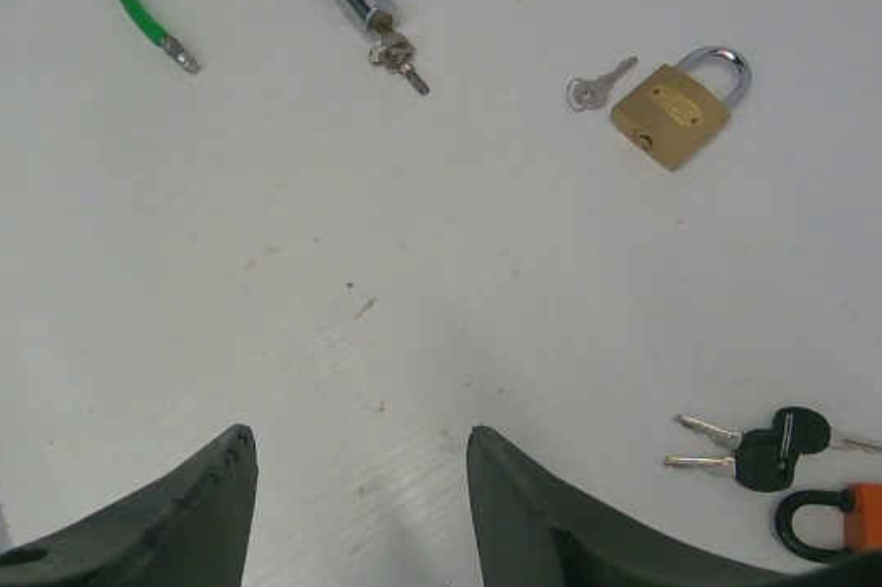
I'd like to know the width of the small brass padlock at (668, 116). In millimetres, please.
47 mm
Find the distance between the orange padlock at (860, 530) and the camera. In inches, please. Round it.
11 in
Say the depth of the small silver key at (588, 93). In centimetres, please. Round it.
36 cm
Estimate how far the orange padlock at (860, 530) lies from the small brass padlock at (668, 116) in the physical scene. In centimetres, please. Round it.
22 cm
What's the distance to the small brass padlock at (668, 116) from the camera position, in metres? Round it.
0.33 m
